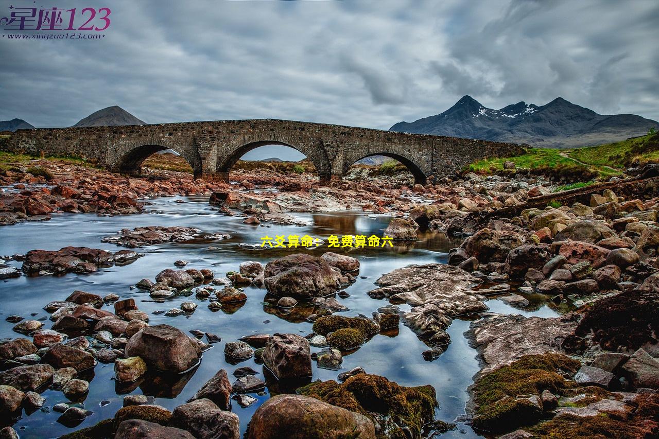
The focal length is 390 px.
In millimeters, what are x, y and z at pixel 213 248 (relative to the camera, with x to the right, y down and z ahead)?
(-2438, 608, 8133)

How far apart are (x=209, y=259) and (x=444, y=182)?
25425 millimetres

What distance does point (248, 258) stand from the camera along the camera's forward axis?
7.28 m

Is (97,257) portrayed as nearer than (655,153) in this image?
Yes

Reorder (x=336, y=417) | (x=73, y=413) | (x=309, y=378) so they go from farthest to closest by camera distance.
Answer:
(x=309, y=378)
(x=73, y=413)
(x=336, y=417)

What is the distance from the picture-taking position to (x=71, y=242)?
8094 mm

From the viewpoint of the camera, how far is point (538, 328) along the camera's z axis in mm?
3775

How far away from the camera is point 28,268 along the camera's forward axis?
554 centimetres

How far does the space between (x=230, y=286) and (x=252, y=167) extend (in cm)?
4886

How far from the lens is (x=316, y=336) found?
379 cm

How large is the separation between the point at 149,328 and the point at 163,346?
258mm

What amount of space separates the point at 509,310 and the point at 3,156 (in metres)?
35.6

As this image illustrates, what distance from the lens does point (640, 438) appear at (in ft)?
6.27

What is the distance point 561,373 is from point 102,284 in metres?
5.37

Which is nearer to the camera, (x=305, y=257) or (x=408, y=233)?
(x=305, y=257)

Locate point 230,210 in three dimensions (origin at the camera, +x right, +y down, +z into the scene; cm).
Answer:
(-376, -33, 1462)

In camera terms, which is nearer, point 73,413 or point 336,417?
point 336,417

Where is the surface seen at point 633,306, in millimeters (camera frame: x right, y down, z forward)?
(2637, 755, 3344)

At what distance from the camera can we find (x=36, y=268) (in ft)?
18.2

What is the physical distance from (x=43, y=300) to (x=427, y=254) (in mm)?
6775

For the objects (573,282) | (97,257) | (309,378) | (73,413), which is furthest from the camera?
(97,257)

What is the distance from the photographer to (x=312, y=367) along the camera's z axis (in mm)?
3230

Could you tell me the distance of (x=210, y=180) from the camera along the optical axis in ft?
95.6
